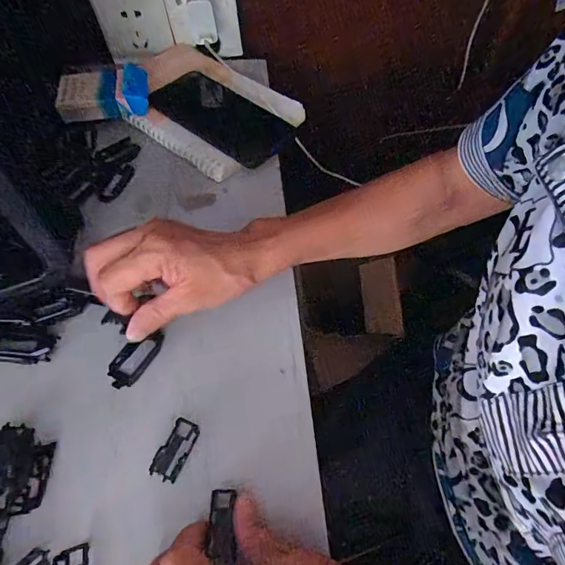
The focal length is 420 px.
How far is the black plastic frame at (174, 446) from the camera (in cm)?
29.9
